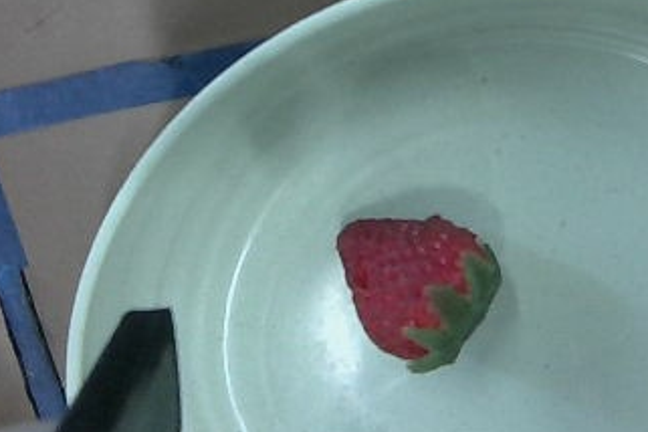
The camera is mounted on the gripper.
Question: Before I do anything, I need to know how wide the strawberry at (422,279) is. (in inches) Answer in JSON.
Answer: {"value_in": 1.3}

